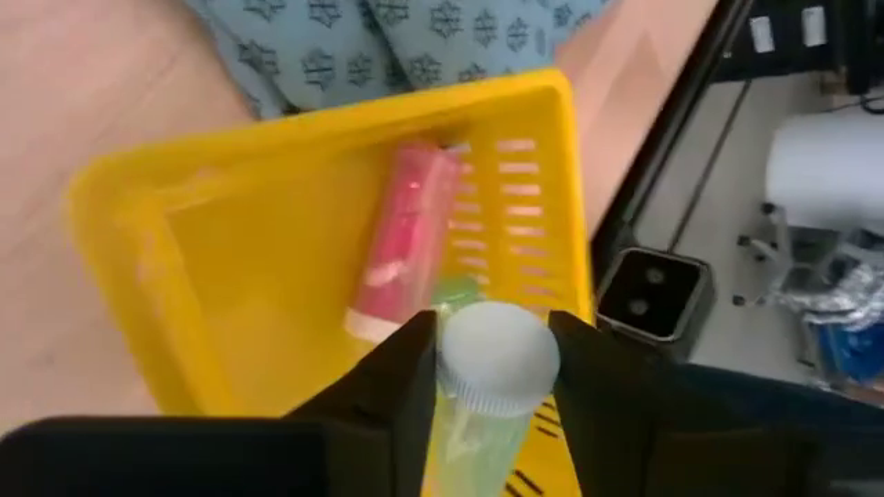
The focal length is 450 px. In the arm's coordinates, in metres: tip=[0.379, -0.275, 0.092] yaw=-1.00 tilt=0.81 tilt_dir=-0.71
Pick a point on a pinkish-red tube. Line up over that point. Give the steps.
Pinkish-red tube: pixel (401, 249)
Going straight down, the gripper lands at: (320, 284)
Gap right in the image: about 0.022 m
Gap up in the image: about 0.013 m
Image right, in the arm's axes = (cos(yaw), sin(yaw)) = (cos(-1.00), sin(-1.00)) = (0.540, -0.841)
Image up, in the arm's axes = (-sin(yaw), cos(yaw)) = (0.841, 0.540)
Move = gap right * image right + gap up * image up = 0.022 * (0.540, -0.841) + 0.013 * (0.841, 0.540) = (0.023, -0.011) m
New position = tip + move = (0.379, -0.275) + (0.023, -0.011) = (0.402, -0.286) m
Distance to move = sqrt(0.023^2 + (-0.011)^2) = 0.025 m
Lined up before the move (within 0.02 m)? 0.025 >= 0.02, so no
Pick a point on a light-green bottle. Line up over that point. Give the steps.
Light-green bottle: pixel (481, 380)
Going straight down, the gripper lands at: (320, 284)
Gap right in the image: about -0.016 m (measured parallel to the ground, though from here the point appears right of the landing spot)
Gap up in the image: about -0.004 m
Image right, in the arm's axes = (cos(yaw), sin(yaw)) = (cos(-1.00), sin(-1.00)) = (0.540, -0.841)
Image up, in the arm's axes = (-sin(yaw), cos(yaw)) = (0.841, 0.540)
Move = gap right * image right + gap up * image up = -0.016 * (0.540, -0.841) + (-0.004) * (0.841, 0.540) = (-0.012, 0.011) m
New position = tip + move = (0.379, -0.275) + (-0.012, 0.011) = (0.367, -0.264) m
Distance to move = sqrt((-0.012)^2 + 0.011^2) = 0.016 m
Lined up before the move (within 0.02 m)? 0.016 < 0.02, so yes
